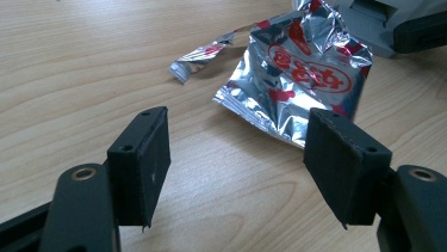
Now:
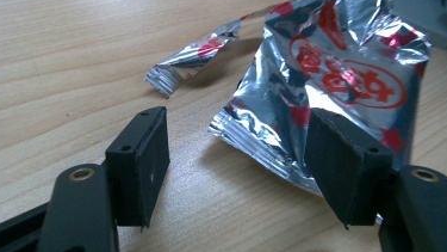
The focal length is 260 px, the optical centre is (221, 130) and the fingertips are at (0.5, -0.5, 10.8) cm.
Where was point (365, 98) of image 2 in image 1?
[322, 86]
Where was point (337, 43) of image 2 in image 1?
[304, 50]
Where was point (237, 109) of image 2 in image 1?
[232, 87]
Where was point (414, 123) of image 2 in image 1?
[357, 103]
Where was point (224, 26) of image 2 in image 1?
[222, 37]
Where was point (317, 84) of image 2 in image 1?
[288, 76]
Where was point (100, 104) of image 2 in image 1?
[136, 86]
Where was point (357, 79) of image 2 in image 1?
[317, 74]
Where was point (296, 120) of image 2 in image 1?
[272, 97]
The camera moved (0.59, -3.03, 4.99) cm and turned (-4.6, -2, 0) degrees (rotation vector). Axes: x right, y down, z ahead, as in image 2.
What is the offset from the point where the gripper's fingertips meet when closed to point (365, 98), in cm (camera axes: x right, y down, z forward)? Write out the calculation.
Match in image 1: (322, 86)
Lens distortion: small
With the camera's turn undone = (322, 86) rotated by (4.6, 2, 0) degrees = (334, 63)
Disparity in y = 63 - 98 = -35 px
Pixels from centre = 63 - 130 = -67 px
Depth = (focal length * move down - pixels from centre * move ahead) / disparity = (260 * (-3.03) - (-67) * 4.99) / (-35) = (-787.8 - (-334.33)) / (-35) = -453.47 / (-35) = 13.0 cm
Right of the camera = (x - centre x) * depth / focal length = (365 - 221) * 13.0 / 260 = 7.2 cm
Down from the camera = (y - centre y) * depth / focal length = (98 - 130) * 13.0 / 260 = -1.6 cm
Offset = (right, down, depth) - fingertips = (7.2, -1.6, 13.0) - (0.5, -0.5, 10.8) = (6.7, -1.1, 2.2) cm
Would the fingertips close on that exact spot? no
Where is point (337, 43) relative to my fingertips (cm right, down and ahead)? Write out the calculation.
Match in image 1: (304, 50)
Lens distortion: small, but the point shifts too little to triangulate reliably
Depth by eye ≈ 15.1 cm
Right of the camera = (x - centre x) * depth / focal length = (337 - 221) * 15.1 / 260 = 6.7 cm
Down from the camera = (y - centre y) * depth / focal length = (43 - 130) * 15.1 / 260 = -5.1 cm
Offset = (right, down, depth) - fingertips = (6.7, -5.1, 15.1) - (0.5, -0.5, 10.8) = (6.2, -4.6, 4.3) cm
Would the fingertips close on that exact spot? no
